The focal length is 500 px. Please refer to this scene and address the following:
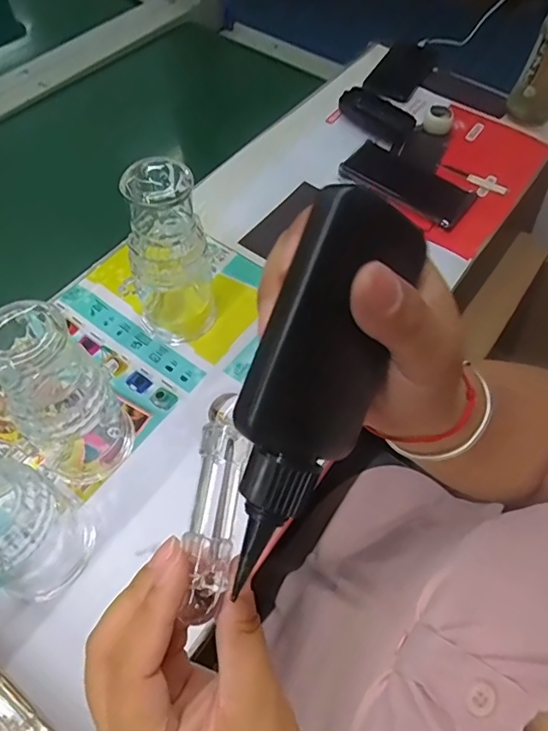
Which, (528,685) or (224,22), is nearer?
(528,685)

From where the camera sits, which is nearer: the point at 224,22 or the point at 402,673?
the point at 402,673

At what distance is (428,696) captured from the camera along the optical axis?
0.252 m

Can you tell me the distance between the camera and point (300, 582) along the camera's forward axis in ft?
1.597

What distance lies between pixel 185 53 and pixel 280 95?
7.57 inches

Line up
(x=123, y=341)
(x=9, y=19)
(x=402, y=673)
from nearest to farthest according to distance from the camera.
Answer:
1. (x=402, y=673)
2. (x=123, y=341)
3. (x=9, y=19)

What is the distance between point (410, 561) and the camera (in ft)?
1.371

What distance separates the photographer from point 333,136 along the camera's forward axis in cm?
70.8

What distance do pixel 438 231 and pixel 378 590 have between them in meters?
0.415

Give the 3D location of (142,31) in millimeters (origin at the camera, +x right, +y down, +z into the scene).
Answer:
(-235, -598, 891)

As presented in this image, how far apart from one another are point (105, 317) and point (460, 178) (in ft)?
1.580

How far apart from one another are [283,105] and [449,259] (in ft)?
1.902

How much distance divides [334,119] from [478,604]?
0.645 meters

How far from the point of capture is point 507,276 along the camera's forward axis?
0.825m

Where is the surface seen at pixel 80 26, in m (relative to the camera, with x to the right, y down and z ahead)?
(-0.401, -0.705, 1.034)

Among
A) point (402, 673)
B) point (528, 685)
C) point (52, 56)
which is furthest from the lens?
point (52, 56)

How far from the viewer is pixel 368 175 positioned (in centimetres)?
65.4

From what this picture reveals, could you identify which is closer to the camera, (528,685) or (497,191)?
(528,685)

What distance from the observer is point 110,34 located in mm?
872

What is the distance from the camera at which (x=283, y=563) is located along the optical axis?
565mm

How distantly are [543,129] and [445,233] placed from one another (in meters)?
0.291

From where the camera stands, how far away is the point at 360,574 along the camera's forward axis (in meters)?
0.447

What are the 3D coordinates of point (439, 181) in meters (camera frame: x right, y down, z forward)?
(0.216, -0.240, 0.650)
